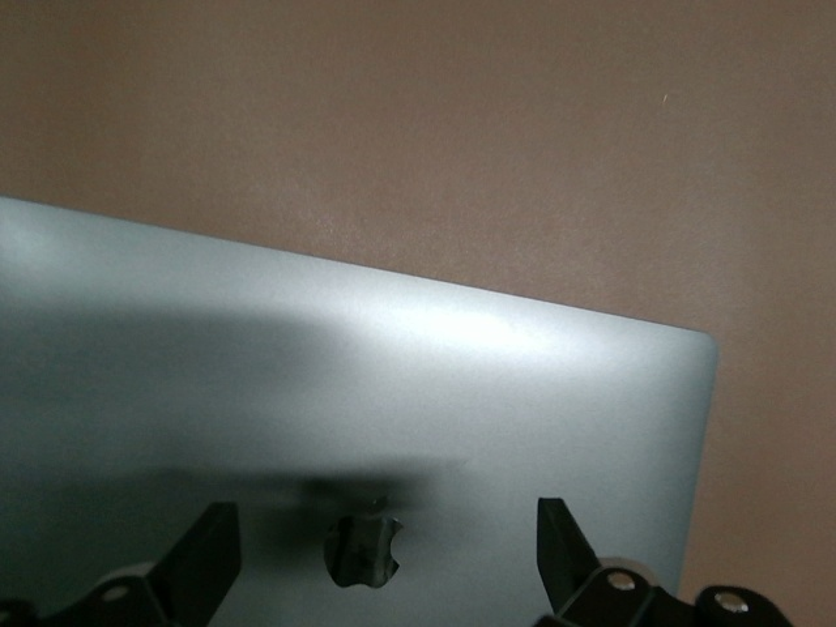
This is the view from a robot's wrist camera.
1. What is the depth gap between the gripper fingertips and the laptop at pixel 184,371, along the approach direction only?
2.2 cm
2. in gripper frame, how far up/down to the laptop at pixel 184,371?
Up: 4.1 cm
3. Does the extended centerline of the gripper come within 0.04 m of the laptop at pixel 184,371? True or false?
False
